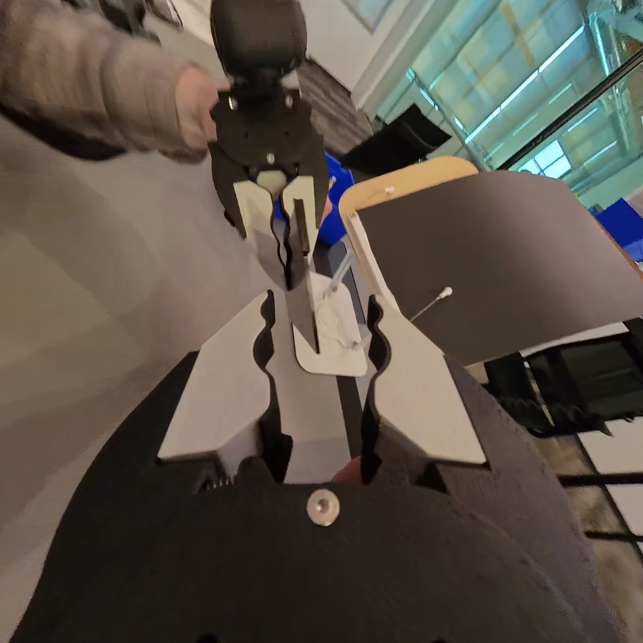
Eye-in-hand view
the surface at (499, 12)/the surface at (21, 329) closer to camera = The surface at (21, 329)
nearer to lens (the surface at (496, 99) / the surface at (475, 441)) = The surface at (475, 441)
the surface at (353, 383) depth (from camera) = 50.6 centimetres
sensor-to-surface at (19, 496) distance = 22.0 centimetres
